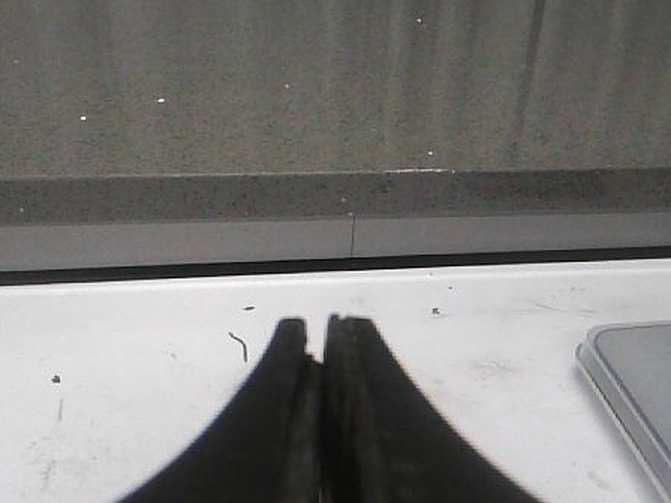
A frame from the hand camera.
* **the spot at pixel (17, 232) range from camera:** 22.5 inches.
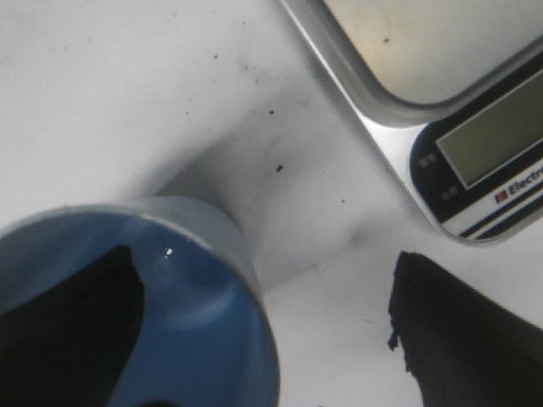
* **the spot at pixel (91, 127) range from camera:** 6.5 inches.
